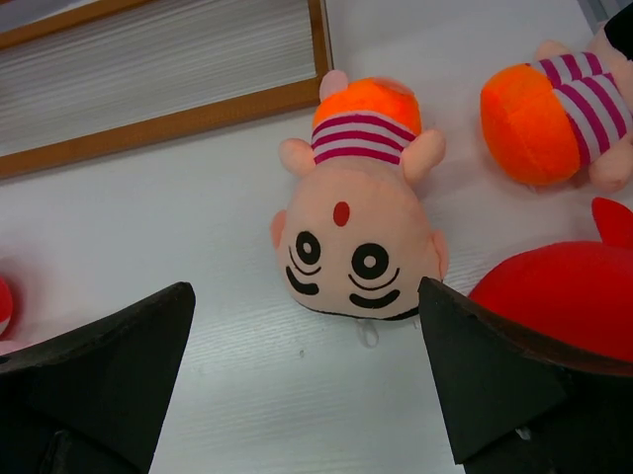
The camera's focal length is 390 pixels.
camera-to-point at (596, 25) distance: 31cm
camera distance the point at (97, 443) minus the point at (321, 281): -16cm
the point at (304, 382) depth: 30cm
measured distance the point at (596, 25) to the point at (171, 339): 39cm
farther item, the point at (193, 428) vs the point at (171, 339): the point at (193, 428)
